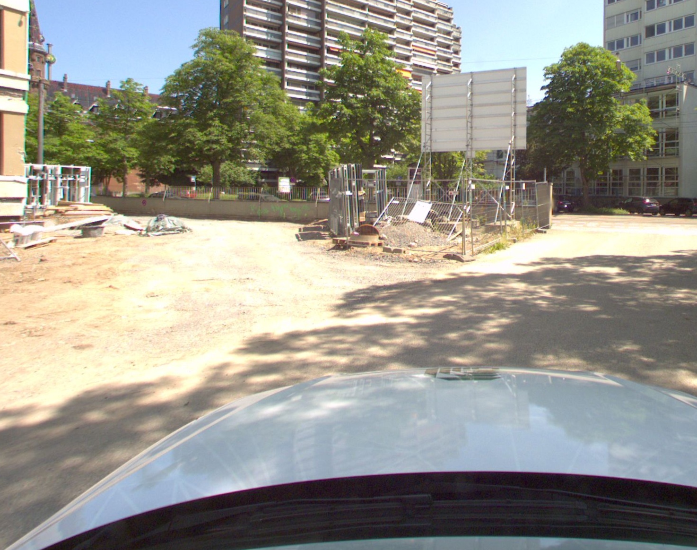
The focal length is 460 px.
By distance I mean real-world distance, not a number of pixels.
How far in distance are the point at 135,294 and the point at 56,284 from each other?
4.74ft

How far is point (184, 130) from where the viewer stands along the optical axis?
105 ft

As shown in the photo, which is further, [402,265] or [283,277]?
[402,265]

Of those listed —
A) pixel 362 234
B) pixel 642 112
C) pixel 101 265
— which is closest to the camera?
pixel 101 265

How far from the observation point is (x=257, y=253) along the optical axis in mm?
13343

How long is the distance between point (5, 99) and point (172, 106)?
38.8 ft

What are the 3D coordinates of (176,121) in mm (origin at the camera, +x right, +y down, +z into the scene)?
(-10819, -9971, 31932)

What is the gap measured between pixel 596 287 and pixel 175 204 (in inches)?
1131

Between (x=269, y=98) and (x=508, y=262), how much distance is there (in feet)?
92.4

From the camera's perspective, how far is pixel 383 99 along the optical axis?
24.7 meters

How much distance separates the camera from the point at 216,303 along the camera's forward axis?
774cm

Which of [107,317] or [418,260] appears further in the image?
[418,260]

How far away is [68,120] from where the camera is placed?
4563 cm

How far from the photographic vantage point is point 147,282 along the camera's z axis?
961 centimetres

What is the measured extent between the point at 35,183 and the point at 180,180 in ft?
156

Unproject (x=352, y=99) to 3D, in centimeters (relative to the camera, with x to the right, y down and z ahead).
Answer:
(30, -984, 2566)

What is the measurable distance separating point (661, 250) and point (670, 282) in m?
4.86

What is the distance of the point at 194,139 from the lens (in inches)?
1242

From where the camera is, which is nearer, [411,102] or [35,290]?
[35,290]

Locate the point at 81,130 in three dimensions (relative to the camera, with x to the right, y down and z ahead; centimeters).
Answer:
(-2004, -1140, 3990)

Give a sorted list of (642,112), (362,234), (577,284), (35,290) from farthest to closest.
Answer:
(642,112) > (362,234) > (35,290) > (577,284)

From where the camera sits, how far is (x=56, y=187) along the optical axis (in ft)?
85.2

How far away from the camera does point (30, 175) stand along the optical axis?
25.6m
